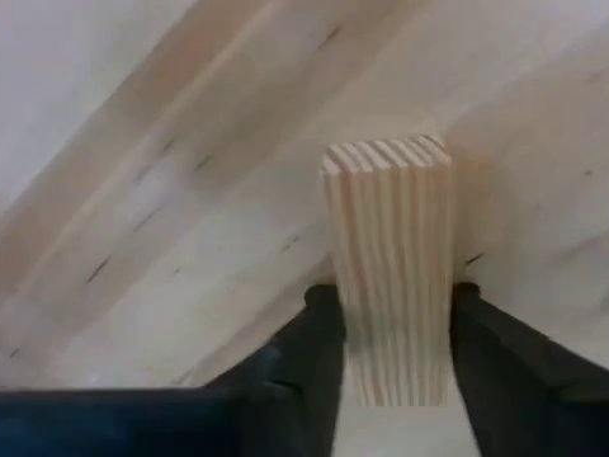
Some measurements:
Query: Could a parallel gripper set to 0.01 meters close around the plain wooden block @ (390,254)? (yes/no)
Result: No.
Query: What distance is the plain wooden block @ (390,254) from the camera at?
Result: Around 8.3 centimeters.
